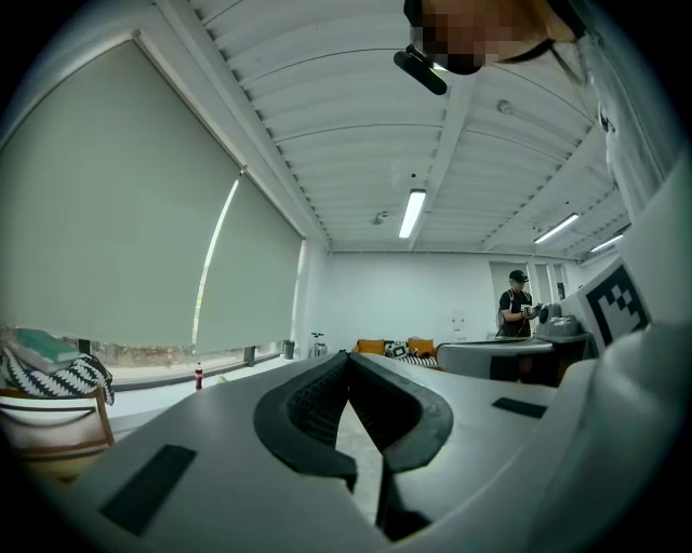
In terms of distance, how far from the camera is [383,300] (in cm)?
383.7

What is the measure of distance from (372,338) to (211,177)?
394.8cm

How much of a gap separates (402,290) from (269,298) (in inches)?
117.02

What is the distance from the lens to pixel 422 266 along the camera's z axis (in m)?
3.944

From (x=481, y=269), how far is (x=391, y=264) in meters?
2.535

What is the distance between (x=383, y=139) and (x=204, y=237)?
2.137 m

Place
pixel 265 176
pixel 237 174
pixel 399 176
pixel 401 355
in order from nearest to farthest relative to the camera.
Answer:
pixel 237 174 → pixel 265 176 → pixel 399 176 → pixel 401 355

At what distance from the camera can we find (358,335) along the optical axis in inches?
144.85

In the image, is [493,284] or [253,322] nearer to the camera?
[253,322]

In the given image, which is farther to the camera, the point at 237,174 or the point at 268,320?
the point at 268,320

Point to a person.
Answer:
(517,311)

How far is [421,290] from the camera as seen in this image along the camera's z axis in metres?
3.779

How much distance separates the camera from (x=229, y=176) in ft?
4.518

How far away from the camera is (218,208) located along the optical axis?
131.8cm

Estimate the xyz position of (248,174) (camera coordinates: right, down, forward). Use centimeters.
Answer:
(-120.2, -123.6, 162.4)

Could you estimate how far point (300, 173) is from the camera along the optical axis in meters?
2.091

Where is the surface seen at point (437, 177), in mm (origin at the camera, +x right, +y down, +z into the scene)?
(1192, -1282, 1783)

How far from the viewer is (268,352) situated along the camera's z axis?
8.117ft
